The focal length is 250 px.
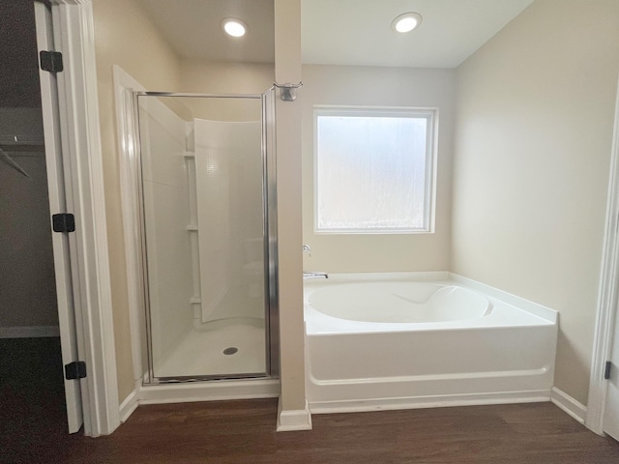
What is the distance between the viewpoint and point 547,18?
4.85 ft

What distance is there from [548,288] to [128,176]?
8.42ft

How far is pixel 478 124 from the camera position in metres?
2.04

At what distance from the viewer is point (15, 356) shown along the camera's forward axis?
196 centimetres

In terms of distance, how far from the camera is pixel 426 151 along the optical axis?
240cm

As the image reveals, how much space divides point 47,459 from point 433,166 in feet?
10.3

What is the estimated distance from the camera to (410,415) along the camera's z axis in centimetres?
136

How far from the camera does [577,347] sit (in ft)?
4.41

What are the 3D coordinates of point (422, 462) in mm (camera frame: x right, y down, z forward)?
(496, 1014, 1087)

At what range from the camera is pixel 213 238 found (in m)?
2.12

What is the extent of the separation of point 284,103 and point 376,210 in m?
1.55

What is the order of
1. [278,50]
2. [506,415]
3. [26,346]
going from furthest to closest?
[26,346]
[506,415]
[278,50]

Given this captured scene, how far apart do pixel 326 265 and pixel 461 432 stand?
4.70 ft

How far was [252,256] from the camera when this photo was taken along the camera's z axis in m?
1.95

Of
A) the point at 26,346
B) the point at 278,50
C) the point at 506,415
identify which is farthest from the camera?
the point at 26,346

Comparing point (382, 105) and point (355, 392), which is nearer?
point (355, 392)

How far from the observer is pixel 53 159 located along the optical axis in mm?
1099

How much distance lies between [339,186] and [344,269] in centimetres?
80

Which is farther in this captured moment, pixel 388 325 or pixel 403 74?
pixel 403 74

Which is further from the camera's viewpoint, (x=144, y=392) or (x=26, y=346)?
(x=26, y=346)

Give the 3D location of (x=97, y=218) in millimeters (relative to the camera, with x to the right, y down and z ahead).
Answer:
(-997, -61, 1161)

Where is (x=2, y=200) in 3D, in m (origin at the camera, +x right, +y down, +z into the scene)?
(-2.72, -0.28, 2.19)

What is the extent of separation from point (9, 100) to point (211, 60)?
5.49ft
